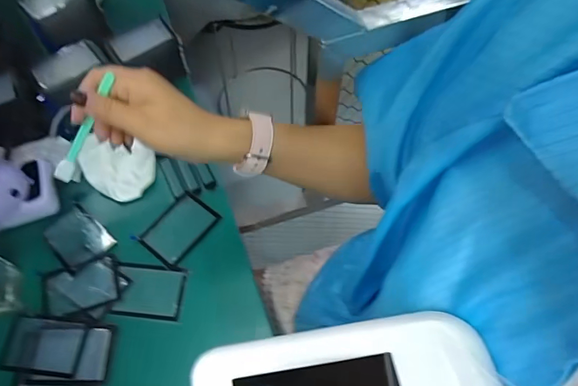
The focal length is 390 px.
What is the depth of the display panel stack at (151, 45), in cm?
52.4
